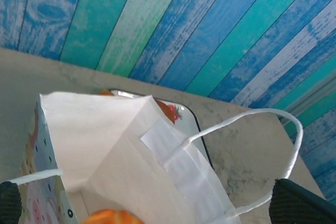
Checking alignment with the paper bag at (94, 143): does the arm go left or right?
Left.
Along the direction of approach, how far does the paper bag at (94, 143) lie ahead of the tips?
18.9cm.
